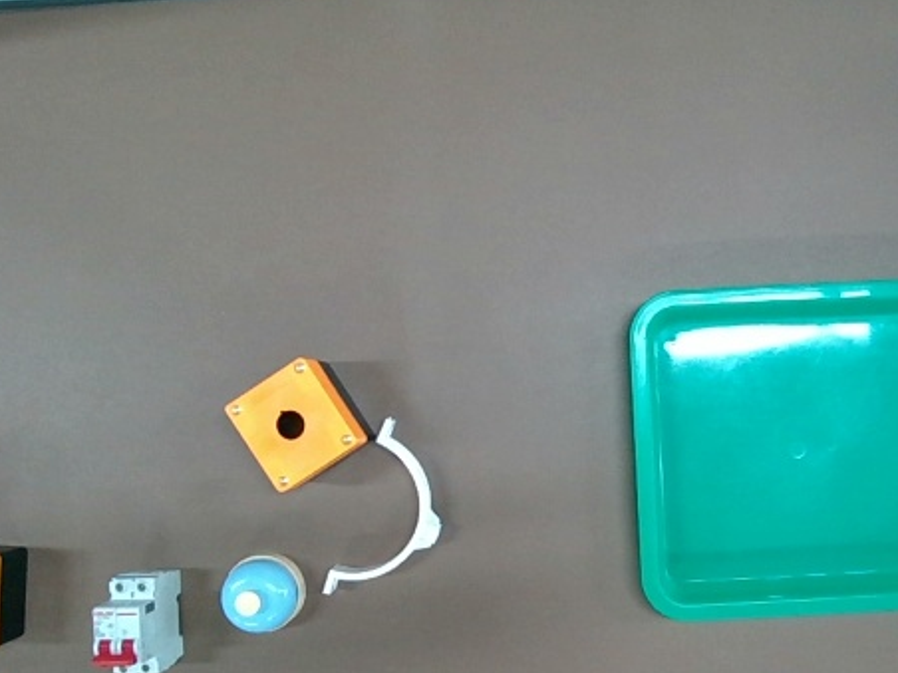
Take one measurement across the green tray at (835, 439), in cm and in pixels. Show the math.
Physical size: about 26.3 cm
Opposite edges: (835, 285), (851, 612)
Size in pixels = sqrt((851 - 835)^2 + (612 - 285)^2) = 327 px
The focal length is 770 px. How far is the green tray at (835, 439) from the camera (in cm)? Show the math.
Depth = focal length * physical size / size in pixels = 770 * 26.3 / 327 = 61.9 cm
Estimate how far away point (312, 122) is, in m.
0.632
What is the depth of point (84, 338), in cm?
63.7
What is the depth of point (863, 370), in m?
0.636
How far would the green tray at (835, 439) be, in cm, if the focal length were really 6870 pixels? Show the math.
Depth = focal length * physical size / size in pixels = 6870 * 26.3 / 327 = 552.5 cm
